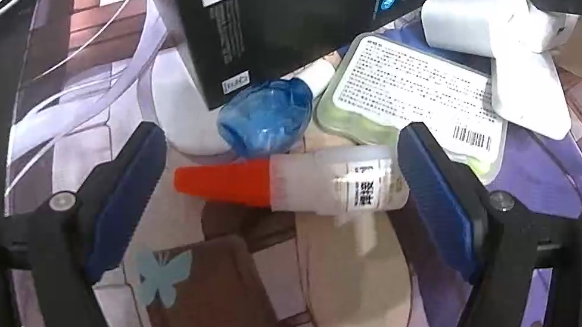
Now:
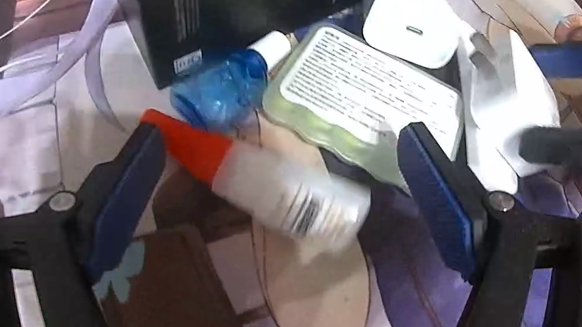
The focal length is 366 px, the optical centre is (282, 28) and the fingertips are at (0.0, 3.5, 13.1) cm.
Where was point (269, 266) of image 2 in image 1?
[312, 273]
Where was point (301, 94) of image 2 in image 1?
[353, 102]
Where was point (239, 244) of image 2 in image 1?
[284, 252]
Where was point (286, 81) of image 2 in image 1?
[337, 91]
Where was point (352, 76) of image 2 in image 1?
[398, 79]
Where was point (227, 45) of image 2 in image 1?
[272, 66]
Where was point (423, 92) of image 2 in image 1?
[467, 85]
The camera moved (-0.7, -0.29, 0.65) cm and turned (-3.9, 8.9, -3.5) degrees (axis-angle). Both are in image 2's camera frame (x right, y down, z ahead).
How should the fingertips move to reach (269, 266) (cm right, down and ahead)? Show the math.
In image 1: (312, 273)
Lens distortion: too large to triangulate
Estimated depth ~ 10.8 cm
Right of the camera ~ -0.4 cm
Down from the camera ~ 8.3 cm
From the fingertips = (right, down, depth) - fingertips = (-0.4, 8.3, 10.8) - (0.0, 3.5, 13.1) = (-0.4, 4.8, -2.3) cm
Between the fingers? no
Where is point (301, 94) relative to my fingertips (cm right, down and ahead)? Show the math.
In image 1: (353, 102)
Lens distortion: too large to triangulate
Estimated depth ~ 13.6 cm
Right of the camera = (x - centre x) * depth / focal length = (301 - 282) * 13.6 / 366 = 0.7 cm
Down from the camera = (y - centre y) * depth / focal length = (94 - 28) * 13.6 / 366 = 2.5 cm
From the fingertips = (right, down, depth) - fingertips = (0.7, 2.5, 13.6) - (0.0, 3.5, 13.1) = (0.7, -1.0, 0.5) cm
Between the fingers? maybe
